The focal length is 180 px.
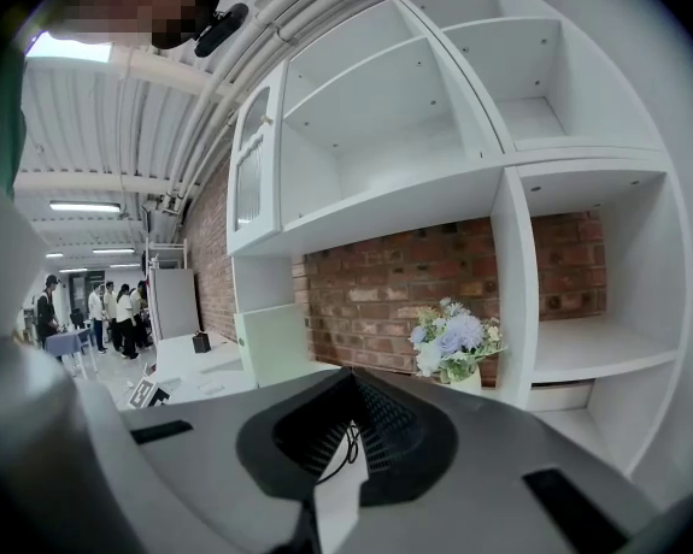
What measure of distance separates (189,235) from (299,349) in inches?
126.84

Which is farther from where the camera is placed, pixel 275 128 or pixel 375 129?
pixel 375 129

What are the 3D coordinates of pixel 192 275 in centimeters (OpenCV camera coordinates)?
(-209.5, -3.6, 206.2)

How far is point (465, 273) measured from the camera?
17.88 inches

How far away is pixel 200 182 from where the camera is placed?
2.170m

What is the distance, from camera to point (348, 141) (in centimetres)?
52.0

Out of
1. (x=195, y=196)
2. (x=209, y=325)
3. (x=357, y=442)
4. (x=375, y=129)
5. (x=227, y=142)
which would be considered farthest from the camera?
(x=195, y=196)

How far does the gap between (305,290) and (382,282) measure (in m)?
0.386

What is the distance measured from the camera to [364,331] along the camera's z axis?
658 millimetres

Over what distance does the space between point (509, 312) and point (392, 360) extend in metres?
0.436

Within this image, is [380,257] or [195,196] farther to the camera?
[195,196]

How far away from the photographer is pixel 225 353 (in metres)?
1.119

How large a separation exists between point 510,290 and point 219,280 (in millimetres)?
1976

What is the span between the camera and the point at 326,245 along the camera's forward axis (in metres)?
0.595

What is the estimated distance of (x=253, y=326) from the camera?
52.9cm

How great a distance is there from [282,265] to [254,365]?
398 millimetres

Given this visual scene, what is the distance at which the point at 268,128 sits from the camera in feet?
1.317

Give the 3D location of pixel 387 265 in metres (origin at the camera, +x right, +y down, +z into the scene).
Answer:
(0.136, -0.039, 0.594)

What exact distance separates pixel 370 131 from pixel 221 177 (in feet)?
6.091

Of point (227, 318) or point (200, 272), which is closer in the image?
point (227, 318)

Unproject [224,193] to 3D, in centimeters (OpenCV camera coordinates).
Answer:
(-115.2, -79.5, 146.7)

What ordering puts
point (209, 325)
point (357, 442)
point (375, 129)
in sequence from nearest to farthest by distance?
1. point (357, 442)
2. point (375, 129)
3. point (209, 325)

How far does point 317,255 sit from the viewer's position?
2.540ft
